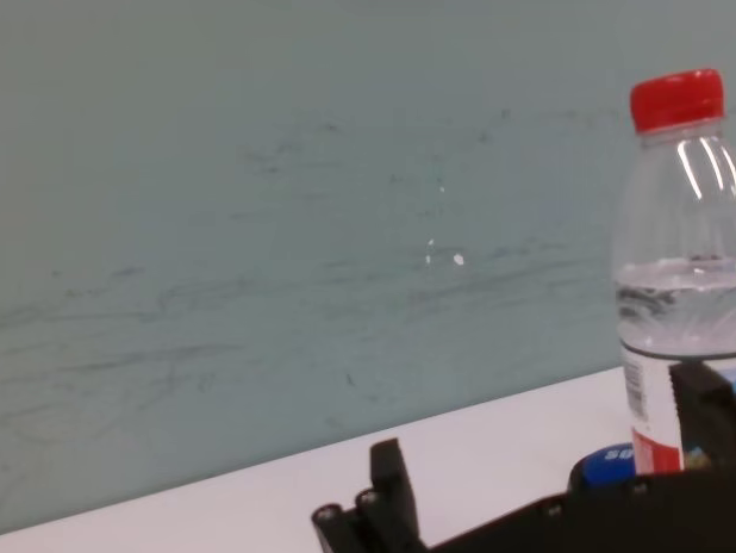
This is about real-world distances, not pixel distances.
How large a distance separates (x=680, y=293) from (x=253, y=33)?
360mm

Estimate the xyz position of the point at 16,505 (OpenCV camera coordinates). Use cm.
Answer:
(-24.4, 15.9, 50.0)

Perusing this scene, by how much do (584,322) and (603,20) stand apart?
0.249 m

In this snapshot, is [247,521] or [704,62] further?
[704,62]

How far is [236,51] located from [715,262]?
0.362 meters

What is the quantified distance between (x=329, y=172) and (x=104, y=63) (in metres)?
0.167

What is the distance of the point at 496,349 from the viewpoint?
0.597m

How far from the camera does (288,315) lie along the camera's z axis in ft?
1.775

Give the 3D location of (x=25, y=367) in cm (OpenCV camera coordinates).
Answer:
(-23.2, 6.2, 49.2)

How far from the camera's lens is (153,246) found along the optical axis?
0.506 metres

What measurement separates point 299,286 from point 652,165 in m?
0.316

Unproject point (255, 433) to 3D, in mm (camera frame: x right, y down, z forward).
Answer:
(-86, 119, 544)

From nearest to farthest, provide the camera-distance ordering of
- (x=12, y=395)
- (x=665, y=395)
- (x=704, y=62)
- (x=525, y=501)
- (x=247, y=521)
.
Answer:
1. (x=665, y=395)
2. (x=525, y=501)
3. (x=247, y=521)
4. (x=12, y=395)
5. (x=704, y=62)

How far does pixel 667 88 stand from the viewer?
0.857ft

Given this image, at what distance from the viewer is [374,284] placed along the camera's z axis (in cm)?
55.9

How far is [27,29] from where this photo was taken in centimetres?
46.7

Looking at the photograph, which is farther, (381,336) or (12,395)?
(381,336)

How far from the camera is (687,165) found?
266 mm

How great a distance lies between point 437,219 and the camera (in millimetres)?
568

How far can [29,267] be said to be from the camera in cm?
48.5

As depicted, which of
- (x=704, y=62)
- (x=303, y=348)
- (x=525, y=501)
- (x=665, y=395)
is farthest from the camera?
(x=704, y=62)

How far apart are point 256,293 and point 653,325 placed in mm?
325

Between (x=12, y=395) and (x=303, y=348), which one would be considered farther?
(x=303, y=348)
